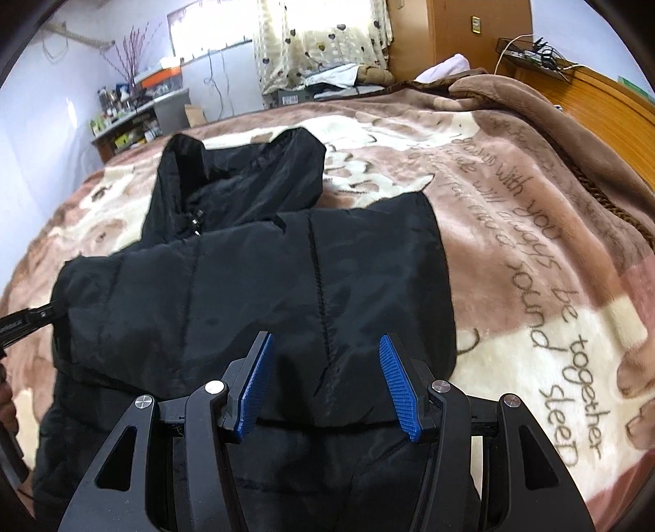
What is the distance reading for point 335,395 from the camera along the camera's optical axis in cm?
14.5

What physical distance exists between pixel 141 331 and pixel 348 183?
348 millimetres

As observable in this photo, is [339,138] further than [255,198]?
Yes

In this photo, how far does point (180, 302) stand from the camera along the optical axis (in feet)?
0.585

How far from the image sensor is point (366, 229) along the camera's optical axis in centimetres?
19.7

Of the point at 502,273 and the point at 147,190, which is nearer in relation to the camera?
the point at 502,273

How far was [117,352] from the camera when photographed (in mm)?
148

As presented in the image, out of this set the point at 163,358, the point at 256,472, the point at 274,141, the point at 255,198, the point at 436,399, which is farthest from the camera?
the point at 274,141

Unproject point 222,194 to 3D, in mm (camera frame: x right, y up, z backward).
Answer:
(-141, 111, -316)

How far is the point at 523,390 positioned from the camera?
160 millimetres

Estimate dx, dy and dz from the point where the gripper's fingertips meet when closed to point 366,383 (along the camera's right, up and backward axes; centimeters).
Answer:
(2.4, -3.0, -1.7)

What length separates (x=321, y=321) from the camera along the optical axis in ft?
0.542

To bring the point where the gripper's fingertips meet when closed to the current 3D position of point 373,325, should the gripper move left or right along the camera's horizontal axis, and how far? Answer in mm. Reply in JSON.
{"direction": "right", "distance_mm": 30}

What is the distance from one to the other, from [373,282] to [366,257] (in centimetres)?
2.1

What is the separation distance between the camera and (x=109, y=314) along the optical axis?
0.538ft

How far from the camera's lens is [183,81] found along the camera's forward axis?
1247mm

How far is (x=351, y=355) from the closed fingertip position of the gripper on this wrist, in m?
0.030

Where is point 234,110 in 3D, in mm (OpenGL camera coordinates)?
(-678, 1233, -1506)

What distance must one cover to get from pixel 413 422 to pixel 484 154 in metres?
0.519

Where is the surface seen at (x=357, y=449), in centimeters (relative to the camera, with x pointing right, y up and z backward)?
(2.1, -11.7, -14.0)

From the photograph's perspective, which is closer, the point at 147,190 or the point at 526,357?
the point at 526,357

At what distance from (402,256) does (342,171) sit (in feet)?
0.958

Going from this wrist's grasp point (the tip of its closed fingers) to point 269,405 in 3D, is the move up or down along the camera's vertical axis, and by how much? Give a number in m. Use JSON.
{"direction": "down", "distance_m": 0.048}

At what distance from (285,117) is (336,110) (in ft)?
0.576

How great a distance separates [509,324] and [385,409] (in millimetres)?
162

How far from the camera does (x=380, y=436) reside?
0.470 feet

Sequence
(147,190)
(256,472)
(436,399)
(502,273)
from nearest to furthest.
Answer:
(436,399)
(256,472)
(502,273)
(147,190)
